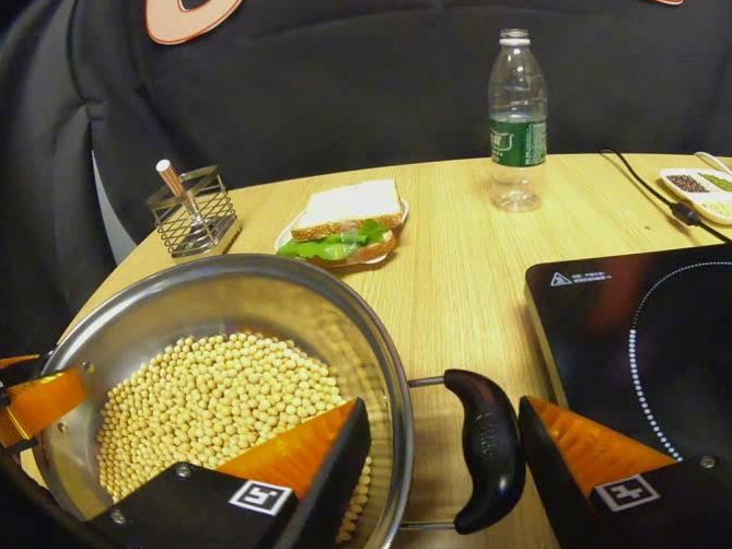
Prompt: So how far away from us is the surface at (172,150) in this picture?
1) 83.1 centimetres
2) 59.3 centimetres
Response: 2) 59.3 centimetres

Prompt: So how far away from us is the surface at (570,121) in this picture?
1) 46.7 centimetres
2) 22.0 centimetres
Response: 1) 46.7 centimetres

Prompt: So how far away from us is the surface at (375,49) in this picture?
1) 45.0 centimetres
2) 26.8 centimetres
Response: 1) 45.0 centimetres

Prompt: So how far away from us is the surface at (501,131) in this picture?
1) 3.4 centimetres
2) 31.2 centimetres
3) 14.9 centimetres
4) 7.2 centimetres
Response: 2) 31.2 centimetres

